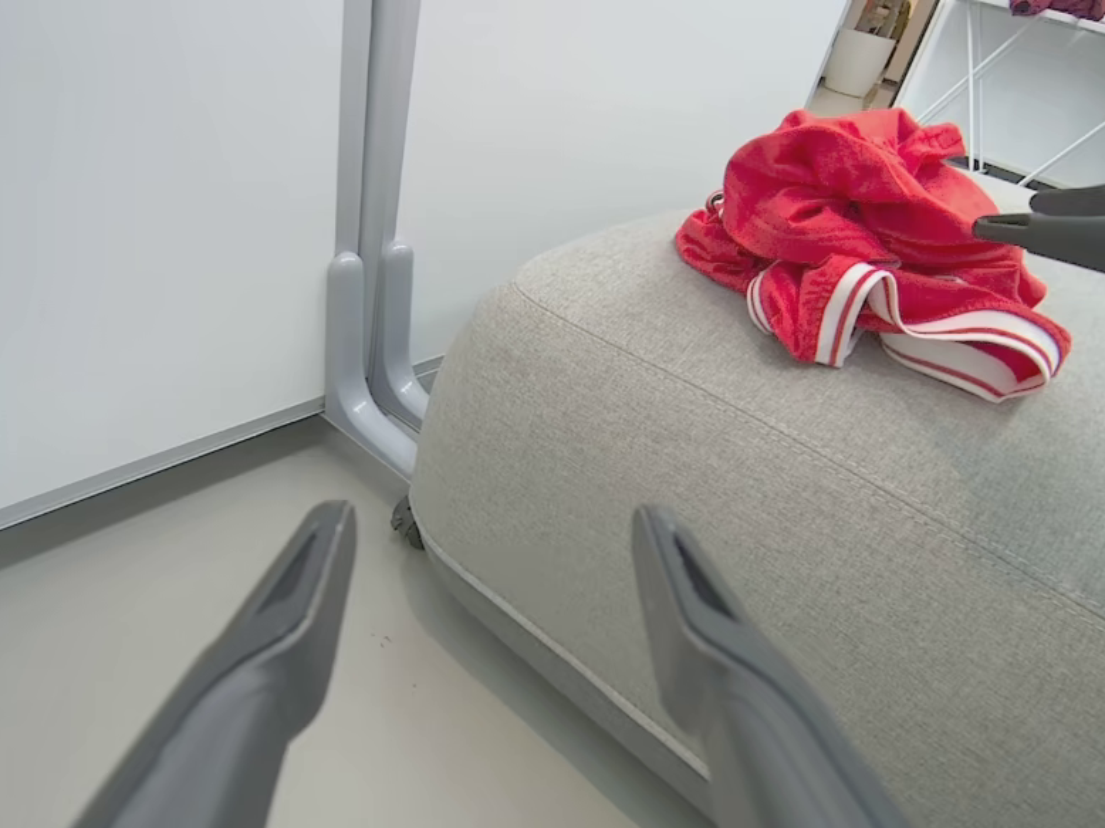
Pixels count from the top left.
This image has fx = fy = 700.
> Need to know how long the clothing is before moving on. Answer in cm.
Around 20.3 centimeters, longest side.
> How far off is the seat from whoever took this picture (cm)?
I'd estimate 34.7 centimeters.
